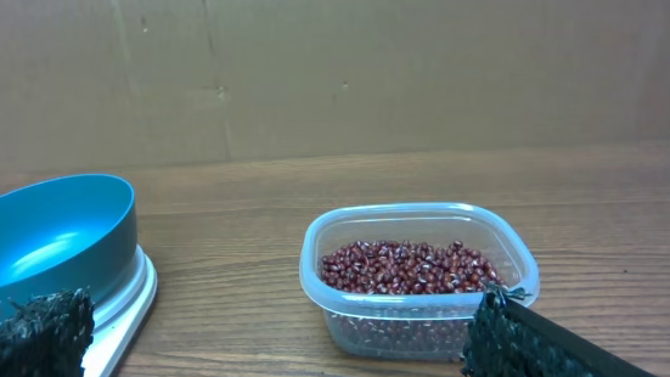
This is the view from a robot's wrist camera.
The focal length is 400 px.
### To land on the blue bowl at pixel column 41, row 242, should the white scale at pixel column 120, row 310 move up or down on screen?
up

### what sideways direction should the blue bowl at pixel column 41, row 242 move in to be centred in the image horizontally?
right

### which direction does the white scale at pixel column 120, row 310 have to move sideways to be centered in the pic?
right

